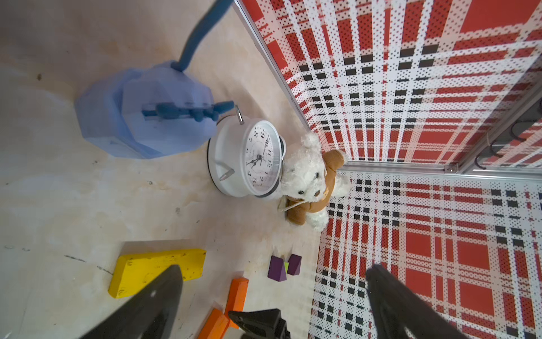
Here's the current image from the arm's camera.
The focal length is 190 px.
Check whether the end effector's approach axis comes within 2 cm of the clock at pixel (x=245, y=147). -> No.
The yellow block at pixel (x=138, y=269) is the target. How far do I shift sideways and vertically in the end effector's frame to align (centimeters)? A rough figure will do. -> left: 12 / down: 6
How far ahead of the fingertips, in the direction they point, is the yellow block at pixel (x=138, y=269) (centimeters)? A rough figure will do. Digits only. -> 5
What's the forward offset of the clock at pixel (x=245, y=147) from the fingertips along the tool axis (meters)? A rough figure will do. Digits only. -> 0.15
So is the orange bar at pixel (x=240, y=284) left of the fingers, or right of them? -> left
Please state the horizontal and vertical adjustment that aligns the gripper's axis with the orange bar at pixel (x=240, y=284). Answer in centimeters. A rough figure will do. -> left: 5 / down: 20
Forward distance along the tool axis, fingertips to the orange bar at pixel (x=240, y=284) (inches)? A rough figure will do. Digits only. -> 5
